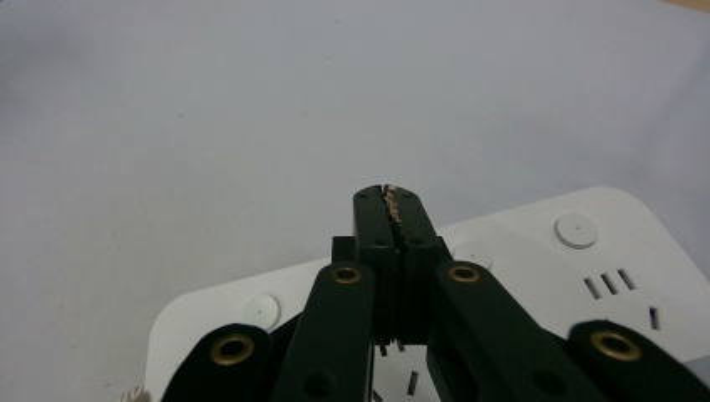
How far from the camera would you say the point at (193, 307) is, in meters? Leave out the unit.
0.145

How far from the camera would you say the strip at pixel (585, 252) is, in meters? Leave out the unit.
0.136

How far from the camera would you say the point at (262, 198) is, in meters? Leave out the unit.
0.207

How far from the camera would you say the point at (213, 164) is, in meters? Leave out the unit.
0.226

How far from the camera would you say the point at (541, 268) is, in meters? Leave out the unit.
0.135

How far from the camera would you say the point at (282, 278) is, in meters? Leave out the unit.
0.147

